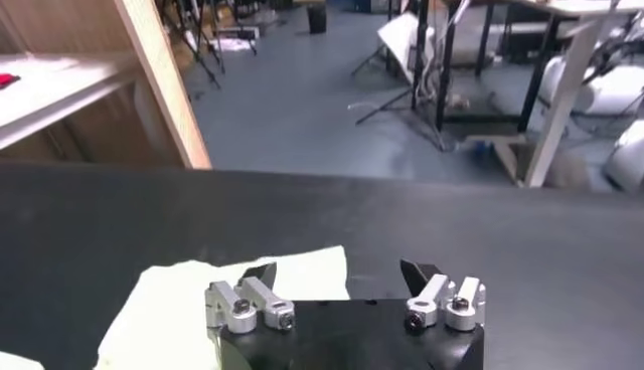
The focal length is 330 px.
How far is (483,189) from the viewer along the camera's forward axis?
320 mm

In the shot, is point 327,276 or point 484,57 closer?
point 327,276

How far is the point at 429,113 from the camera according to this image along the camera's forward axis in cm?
214.3

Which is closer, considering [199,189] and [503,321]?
[503,321]

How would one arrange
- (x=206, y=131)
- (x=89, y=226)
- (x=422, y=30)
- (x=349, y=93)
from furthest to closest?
(x=349, y=93) → (x=206, y=131) → (x=422, y=30) → (x=89, y=226)

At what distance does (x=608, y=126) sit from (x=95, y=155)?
269.4 centimetres

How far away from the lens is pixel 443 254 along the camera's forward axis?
261 millimetres

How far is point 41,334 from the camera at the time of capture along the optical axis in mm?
234

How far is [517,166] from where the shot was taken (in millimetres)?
1634

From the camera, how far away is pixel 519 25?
2.981 meters

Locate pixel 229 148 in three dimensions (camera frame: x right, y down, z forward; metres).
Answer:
(-0.608, -0.272, 2.134)

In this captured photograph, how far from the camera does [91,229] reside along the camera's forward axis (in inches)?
12.59

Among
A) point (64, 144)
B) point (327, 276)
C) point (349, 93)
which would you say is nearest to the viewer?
point (327, 276)

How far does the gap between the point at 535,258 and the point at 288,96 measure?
8.724 ft

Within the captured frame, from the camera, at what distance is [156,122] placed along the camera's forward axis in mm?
1051

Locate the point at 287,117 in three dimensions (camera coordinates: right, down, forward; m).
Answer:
(-0.270, -0.534, 2.416)

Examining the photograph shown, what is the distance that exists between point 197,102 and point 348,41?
207.7cm

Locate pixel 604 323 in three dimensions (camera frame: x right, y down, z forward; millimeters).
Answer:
(177, 84, 208)

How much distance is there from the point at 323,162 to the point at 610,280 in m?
1.696

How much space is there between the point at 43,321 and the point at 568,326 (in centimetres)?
36.3

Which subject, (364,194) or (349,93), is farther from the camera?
(349,93)

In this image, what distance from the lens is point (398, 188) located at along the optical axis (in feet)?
1.085

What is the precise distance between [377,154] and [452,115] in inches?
23.81
